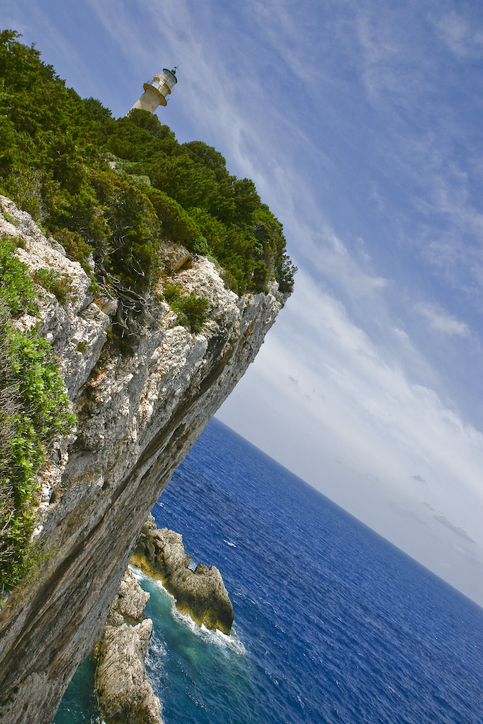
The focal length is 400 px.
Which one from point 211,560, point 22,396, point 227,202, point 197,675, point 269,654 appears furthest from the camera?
point 211,560

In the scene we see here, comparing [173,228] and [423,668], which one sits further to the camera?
[423,668]

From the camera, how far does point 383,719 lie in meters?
44.9

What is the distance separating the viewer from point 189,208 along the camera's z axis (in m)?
21.5

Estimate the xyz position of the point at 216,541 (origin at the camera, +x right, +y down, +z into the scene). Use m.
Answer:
(-4.00, 29.12, 64.81)

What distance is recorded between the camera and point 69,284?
11094 mm

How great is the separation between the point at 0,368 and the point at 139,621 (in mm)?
31688

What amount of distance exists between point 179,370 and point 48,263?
6.68 metres

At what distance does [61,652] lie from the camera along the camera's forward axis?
17.4m

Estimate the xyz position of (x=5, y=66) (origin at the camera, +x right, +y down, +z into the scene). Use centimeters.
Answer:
(-944, -1183, 1595)

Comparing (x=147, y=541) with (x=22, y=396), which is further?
(x=147, y=541)

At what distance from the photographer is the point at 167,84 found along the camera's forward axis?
35750mm

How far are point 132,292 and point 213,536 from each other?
60519 millimetres

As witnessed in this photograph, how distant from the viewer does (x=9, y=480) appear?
8594 mm

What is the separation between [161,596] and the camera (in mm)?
40000

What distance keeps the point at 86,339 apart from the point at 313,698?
156ft

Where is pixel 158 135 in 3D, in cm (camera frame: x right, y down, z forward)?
(-624, -1701, 2989)

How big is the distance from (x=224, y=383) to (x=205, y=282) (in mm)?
7945

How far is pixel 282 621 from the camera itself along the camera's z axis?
173 ft

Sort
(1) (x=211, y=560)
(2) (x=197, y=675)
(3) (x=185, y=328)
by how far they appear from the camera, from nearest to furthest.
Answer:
(3) (x=185, y=328) < (2) (x=197, y=675) < (1) (x=211, y=560)

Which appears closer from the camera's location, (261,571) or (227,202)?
(227,202)

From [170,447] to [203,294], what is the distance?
8.04 m

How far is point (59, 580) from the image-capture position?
43.4 feet
